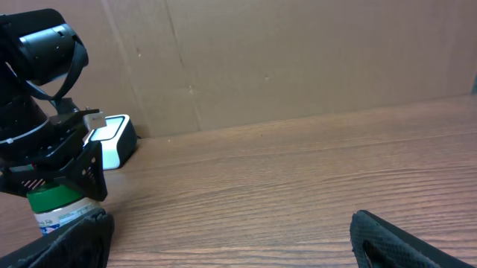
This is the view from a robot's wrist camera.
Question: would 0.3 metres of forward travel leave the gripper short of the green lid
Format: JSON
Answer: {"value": false}

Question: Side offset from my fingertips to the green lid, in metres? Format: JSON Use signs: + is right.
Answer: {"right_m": -0.211}

